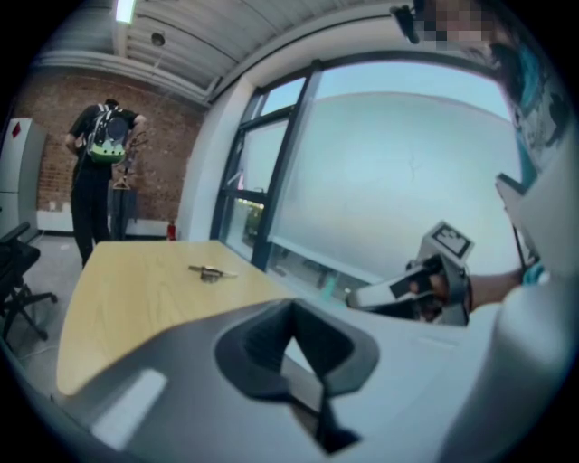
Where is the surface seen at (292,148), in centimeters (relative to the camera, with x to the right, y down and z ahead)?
(1.5, -63.4, 95.2)

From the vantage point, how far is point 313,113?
93.1 centimetres

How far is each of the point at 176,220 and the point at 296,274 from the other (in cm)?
248.0

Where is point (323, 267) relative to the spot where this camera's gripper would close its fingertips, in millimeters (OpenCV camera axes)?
(214, 191, 783)

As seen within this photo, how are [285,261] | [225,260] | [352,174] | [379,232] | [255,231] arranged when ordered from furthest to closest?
[255,231] → [285,261] → [352,174] → [379,232] → [225,260]

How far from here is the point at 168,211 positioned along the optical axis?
1.954m

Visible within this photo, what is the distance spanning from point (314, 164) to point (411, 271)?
94.6 centimetres

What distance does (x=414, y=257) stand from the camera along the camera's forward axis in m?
0.542

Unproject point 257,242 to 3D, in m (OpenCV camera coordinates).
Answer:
(-0.257, 0.089, 1.034)

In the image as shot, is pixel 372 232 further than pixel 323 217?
No

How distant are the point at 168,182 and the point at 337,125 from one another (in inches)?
103.89

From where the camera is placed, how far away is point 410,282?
12.9 cm

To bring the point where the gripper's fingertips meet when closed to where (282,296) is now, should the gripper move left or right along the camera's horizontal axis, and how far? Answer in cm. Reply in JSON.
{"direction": "left", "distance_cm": 3.5}

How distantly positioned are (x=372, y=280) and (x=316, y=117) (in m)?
1.260

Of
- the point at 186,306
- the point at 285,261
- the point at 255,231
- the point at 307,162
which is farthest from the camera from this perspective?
the point at 255,231

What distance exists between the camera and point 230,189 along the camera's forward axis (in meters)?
1.434

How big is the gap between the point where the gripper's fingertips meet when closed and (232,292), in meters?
0.350

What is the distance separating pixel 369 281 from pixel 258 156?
155.4 cm

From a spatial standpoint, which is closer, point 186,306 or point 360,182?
point 186,306

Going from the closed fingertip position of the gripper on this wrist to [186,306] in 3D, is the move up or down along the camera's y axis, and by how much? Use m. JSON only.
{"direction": "down", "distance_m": 0.130}

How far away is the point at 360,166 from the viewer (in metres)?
0.724

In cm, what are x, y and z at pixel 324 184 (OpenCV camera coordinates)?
(22.3, -31.4, 86.3)

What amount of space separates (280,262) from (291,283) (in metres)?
0.194

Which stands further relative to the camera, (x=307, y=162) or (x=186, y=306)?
(x=307, y=162)

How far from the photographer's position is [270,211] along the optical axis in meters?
0.992

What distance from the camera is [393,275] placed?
599 mm

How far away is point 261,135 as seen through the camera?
4.562ft
